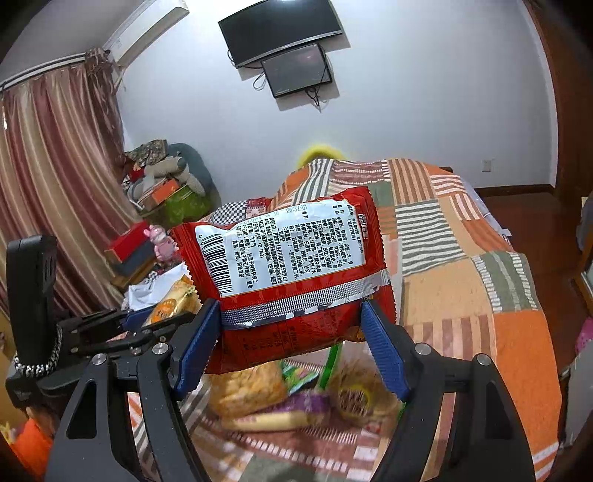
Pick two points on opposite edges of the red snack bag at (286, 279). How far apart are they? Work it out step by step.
Physical size ≈ 7.3 cm
Endpoints: (271, 211), (302, 353)
Apparent size = √((302 - 271)² + (353 - 211)²) = 145 px
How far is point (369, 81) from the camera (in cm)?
108.1
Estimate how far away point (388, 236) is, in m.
0.480
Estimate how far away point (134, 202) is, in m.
1.533
